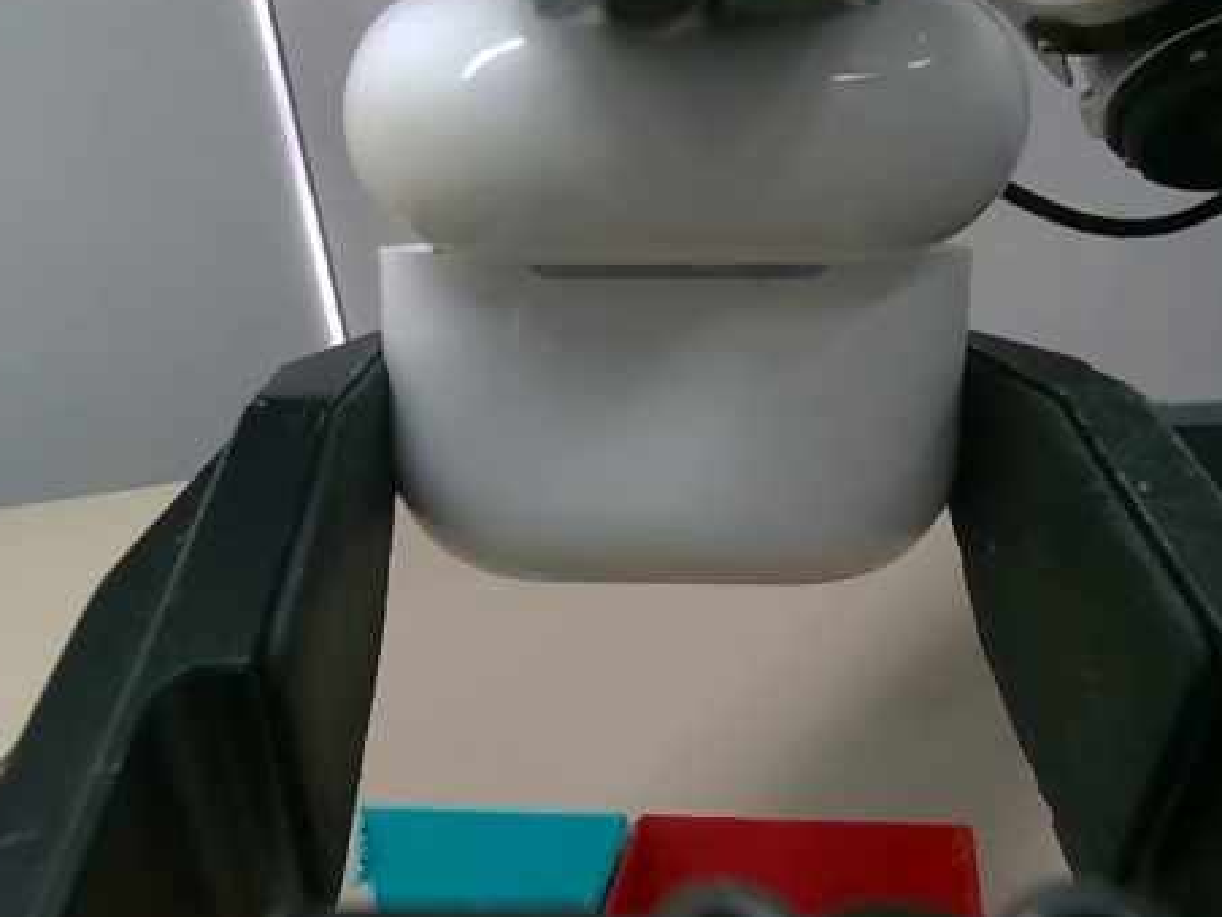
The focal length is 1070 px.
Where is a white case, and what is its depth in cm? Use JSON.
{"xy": [677, 312], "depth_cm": 8.2}
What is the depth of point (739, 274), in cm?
8.2
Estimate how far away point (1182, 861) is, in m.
0.062
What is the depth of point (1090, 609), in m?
0.068
